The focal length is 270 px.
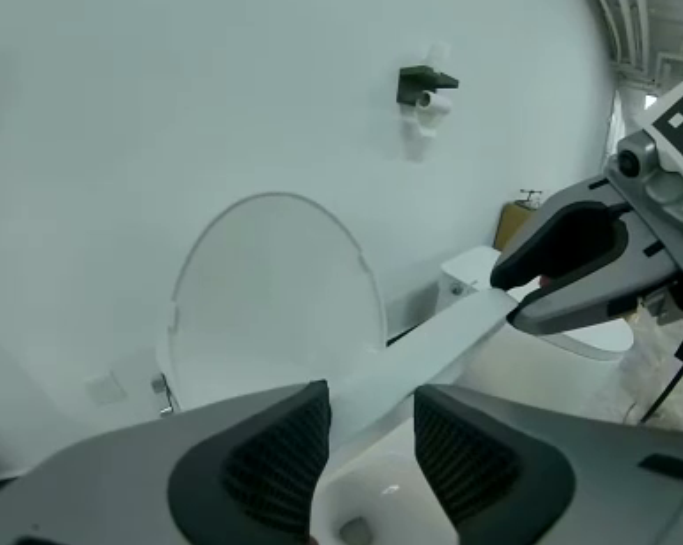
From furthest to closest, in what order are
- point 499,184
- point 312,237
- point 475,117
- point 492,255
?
point 499,184
point 492,255
point 475,117
point 312,237

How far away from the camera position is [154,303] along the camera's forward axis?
56.1 cm

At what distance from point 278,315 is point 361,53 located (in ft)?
2.130

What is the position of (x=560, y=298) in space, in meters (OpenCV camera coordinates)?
(0.125, 0.017, 0.125)

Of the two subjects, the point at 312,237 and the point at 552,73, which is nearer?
the point at 312,237

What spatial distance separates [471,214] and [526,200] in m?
0.492

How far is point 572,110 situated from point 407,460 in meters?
2.460

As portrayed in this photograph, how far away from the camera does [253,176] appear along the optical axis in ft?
1.862

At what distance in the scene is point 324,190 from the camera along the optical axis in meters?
0.681

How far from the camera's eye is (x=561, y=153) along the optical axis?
151.2cm

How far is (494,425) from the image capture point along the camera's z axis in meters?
0.062

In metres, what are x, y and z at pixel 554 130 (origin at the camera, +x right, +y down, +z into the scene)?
(1.407, -0.941, 1.305)

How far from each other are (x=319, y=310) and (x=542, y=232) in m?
0.326

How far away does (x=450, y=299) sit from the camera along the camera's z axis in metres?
0.881

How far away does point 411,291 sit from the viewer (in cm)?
108.9

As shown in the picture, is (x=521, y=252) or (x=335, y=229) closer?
(x=521, y=252)

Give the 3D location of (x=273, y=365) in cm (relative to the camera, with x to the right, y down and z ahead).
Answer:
(-10.2, 13.9, 39.0)

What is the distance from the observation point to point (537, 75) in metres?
0.970

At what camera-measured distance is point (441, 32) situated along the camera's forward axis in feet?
2.028

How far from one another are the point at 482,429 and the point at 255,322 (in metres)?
0.339

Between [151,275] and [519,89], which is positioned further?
[519,89]

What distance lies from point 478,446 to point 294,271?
338 mm

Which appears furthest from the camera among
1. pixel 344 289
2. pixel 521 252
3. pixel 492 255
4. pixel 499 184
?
pixel 499 184
